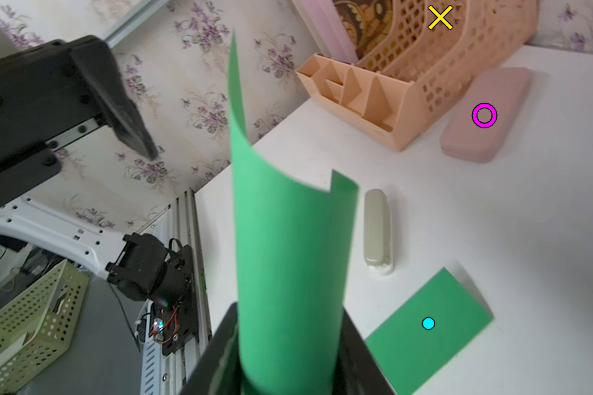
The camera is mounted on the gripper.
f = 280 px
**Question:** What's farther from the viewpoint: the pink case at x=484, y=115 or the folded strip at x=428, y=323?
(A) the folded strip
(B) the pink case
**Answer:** (B)

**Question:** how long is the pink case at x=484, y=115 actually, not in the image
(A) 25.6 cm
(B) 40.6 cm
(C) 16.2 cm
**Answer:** (C)

